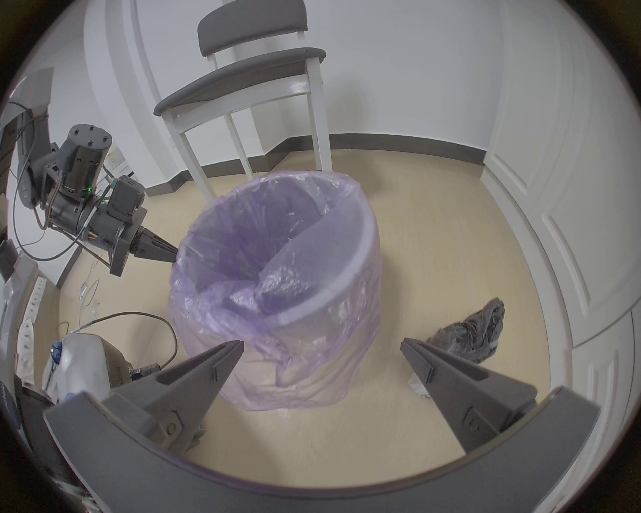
the point at column 389, row 212 depth value: 52.0 centimetres
the point at column 410, row 259 depth value: 40.4 centimetres
the point at column 363, row 262 distance to camera: 13.6 centimetres
estimated depth of the point at column 452, row 316: 30.2 centimetres
Distance (the point at column 367, row 242, the point at column 337, row 148): 98.6 centimetres
real distance the point at column 389, row 212 to the point at column 446, row 223: 18.8 centimetres
the point at column 446, row 223 depth: 46.2 centimetres
